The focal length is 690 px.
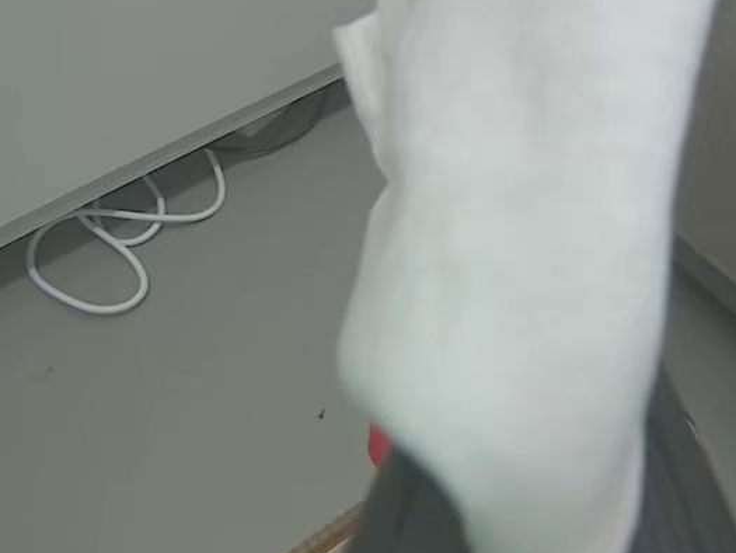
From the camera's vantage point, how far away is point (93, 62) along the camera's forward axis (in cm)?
62.9

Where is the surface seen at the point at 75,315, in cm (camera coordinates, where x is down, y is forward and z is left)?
(3.2, 72.1, 25.9)

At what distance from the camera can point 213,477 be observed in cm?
59.7

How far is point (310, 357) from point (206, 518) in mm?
144

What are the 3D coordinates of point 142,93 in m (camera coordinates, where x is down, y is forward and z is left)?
(-0.166, 0.670, 0.197)

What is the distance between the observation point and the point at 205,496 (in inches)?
23.26

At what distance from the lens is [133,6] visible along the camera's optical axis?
0.61 meters

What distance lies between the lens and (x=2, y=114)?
623mm

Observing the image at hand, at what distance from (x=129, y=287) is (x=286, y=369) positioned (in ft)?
0.62

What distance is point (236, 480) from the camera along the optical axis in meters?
0.59

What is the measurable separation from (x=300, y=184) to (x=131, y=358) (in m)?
0.23

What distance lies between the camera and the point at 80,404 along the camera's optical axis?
2.171 feet

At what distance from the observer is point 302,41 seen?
2.335ft

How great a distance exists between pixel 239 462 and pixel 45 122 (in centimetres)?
32.5

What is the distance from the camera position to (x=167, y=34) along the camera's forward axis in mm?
640

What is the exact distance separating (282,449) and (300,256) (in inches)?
7.64

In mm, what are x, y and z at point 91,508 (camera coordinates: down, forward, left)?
(173, 605, 201)

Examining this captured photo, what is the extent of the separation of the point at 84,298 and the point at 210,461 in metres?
0.22
